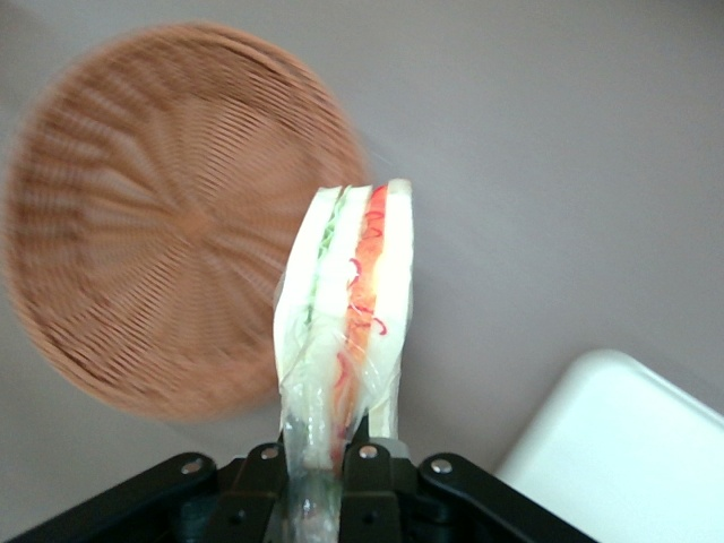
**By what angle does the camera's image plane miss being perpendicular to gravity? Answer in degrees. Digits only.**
7

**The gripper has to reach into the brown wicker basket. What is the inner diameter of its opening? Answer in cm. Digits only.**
27.4

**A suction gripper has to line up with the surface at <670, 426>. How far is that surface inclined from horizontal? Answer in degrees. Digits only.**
0

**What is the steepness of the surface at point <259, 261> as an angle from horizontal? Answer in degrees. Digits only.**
3

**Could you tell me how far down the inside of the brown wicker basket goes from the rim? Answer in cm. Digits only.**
4.7

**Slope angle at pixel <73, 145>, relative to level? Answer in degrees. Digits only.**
54

